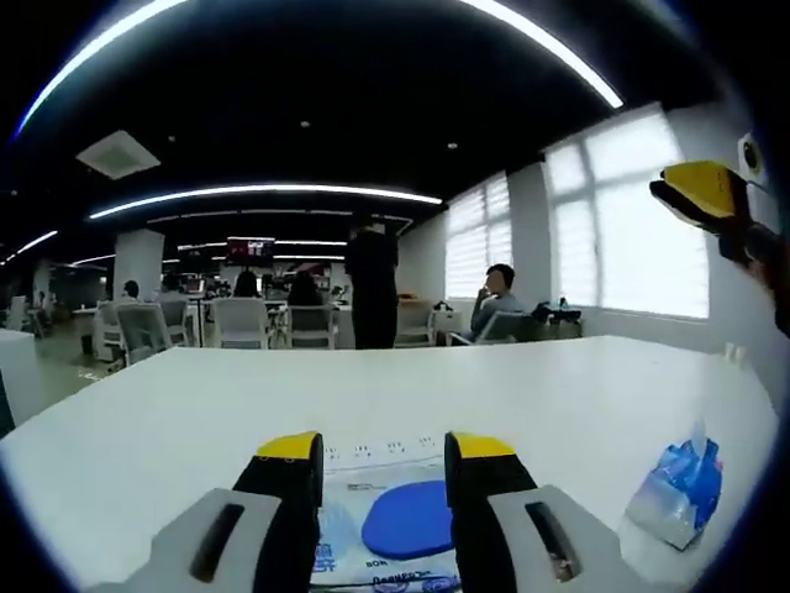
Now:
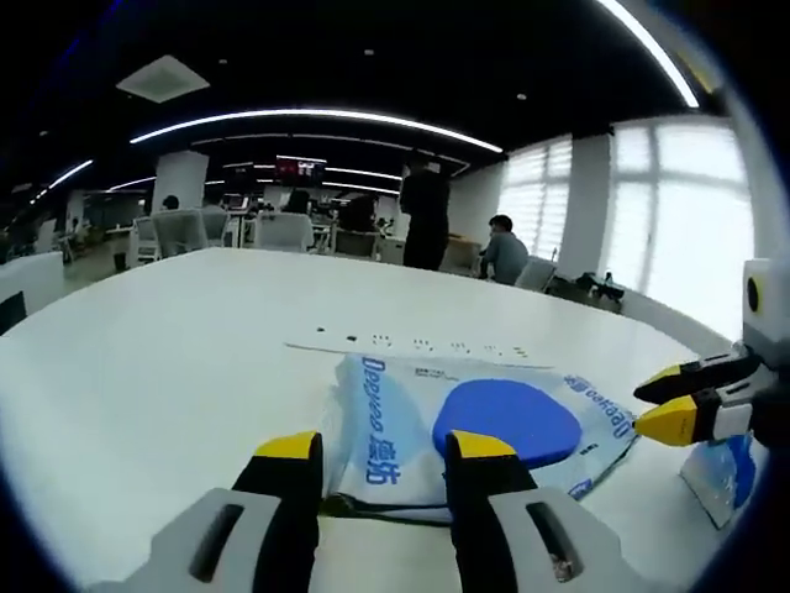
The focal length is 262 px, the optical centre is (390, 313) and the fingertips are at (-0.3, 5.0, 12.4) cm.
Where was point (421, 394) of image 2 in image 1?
[352, 505]
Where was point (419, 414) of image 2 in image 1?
[351, 519]
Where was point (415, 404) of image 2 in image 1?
[348, 512]
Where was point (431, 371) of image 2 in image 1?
[360, 485]
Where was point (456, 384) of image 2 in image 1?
[380, 494]
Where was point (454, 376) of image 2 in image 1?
[381, 484]
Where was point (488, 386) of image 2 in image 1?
[407, 491]
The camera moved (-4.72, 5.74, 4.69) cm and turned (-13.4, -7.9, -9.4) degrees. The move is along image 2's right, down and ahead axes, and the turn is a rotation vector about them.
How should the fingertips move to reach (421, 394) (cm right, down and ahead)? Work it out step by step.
Same point in image 1: (352, 505)
Lens distortion: too large to triangulate
Depth by eye ≈ 16.3 cm
Right of the camera ≈ 2.0 cm
Down from the camera ≈ 5.3 cm
From the fingertips = (right, down, depth) - fingertips = (2.0, 5.3, 16.3) - (-0.3, 5.0, 12.4) = (2.3, 0.3, 3.9) cm
Between the fingers? no
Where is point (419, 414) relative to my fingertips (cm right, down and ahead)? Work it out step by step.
Same point in image 1: (351, 519)
Lens distortion: too large to triangulate
Depth by eye ≈ 14.7 cm
Right of the camera ≈ 1.7 cm
Down from the camera ≈ 6.0 cm
From the fingertips = (right, down, depth) - fingertips = (1.7, 6.0, 14.7) - (-0.3, 5.0, 12.4) = (2.0, 1.0, 2.3) cm
Between the fingers? no
